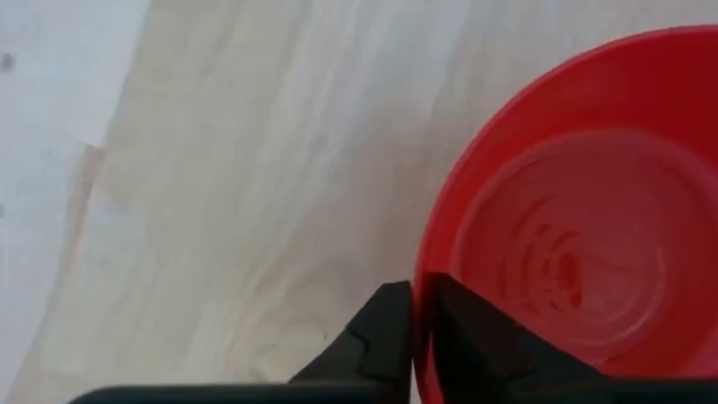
[INFO] distant one of the point at (383, 351), the point at (51, 290): The point at (51, 290).
[INFO] farther from viewpoint the point at (680, 214) vs the point at (56, 308): The point at (56, 308).
[INFO] viewer distance to the point at (128, 201): 14.2 cm.
[INFO] the point at (51, 290) distance from the point at (128, 201): 4.1 cm.
[INFO] distance from camera to the point at (213, 332): 14.3 cm.
[INFO] measured distance the point at (56, 308) to the point at (383, 351): 13.4 cm.
[INFO] depth at the point at (1, 96): 14.3 cm.
